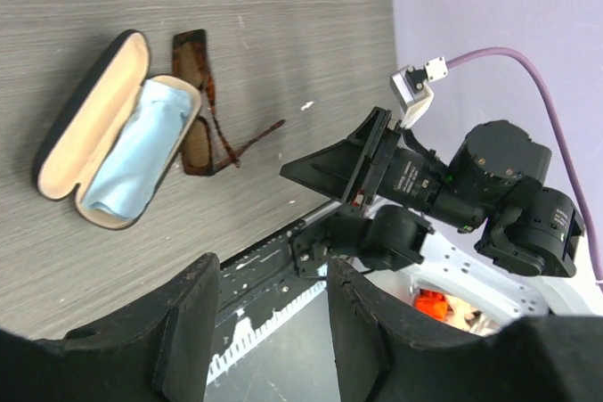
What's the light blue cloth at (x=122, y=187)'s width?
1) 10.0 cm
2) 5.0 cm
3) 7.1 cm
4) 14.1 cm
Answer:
2
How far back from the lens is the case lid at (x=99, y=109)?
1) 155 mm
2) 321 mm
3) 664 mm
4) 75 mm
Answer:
2
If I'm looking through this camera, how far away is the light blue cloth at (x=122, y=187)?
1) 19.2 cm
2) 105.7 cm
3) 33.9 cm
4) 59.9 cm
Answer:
3
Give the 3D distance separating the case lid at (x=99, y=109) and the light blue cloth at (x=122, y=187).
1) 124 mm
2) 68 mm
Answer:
2
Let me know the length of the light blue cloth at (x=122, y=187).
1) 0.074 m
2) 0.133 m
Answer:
2
